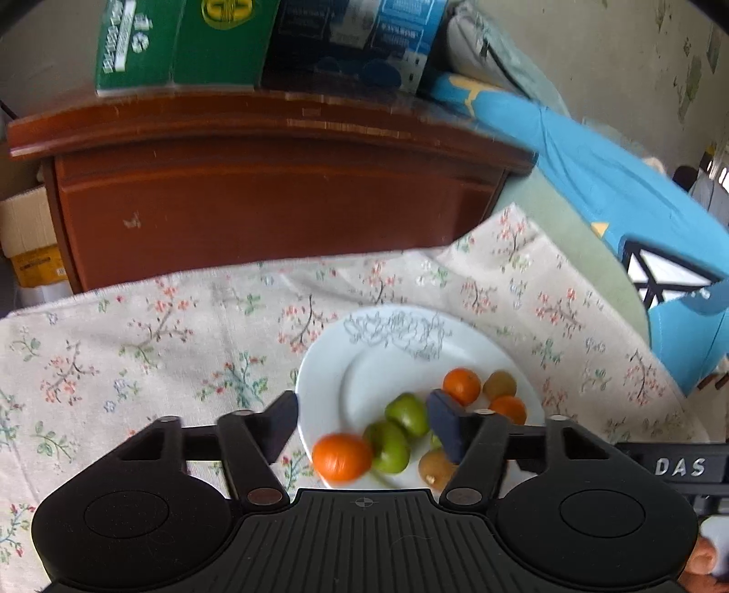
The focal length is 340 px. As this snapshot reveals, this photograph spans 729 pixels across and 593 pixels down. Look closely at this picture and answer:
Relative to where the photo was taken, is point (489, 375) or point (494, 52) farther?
point (494, 52)

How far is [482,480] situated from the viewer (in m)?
0.065

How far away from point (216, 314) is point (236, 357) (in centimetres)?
4.1

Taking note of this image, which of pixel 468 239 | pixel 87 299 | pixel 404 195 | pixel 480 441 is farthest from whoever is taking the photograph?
pixel 468 239

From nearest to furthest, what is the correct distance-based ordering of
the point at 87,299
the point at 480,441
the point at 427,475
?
1. the point at 480,441
2. the point at 427,475
3. the point at 87,299

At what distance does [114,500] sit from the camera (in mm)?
47

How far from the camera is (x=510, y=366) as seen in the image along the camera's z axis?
0.938 ft

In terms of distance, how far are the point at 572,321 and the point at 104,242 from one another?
0.434 m

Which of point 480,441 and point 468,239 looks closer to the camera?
point 480,441

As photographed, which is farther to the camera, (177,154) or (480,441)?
(177,154)

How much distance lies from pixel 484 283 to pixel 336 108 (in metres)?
0.261

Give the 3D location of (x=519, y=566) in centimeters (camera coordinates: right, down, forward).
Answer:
(2.4, 3.9, 3.9)

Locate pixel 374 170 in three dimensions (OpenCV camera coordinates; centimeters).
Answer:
(0.7, -12.4, 27.3)

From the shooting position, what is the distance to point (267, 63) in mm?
366

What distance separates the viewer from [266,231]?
0.900ft

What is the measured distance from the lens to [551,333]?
1.086ft

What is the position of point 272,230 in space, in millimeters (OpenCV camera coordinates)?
(-79, -72, 276)

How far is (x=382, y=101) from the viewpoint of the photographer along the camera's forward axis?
24.2 centimetres

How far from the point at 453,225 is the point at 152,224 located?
12.05 inches

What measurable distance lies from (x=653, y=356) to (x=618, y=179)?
0.568 ft

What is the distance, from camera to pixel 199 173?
0.207 metres

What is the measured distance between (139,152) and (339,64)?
0.332 m

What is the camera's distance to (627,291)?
25.6cm
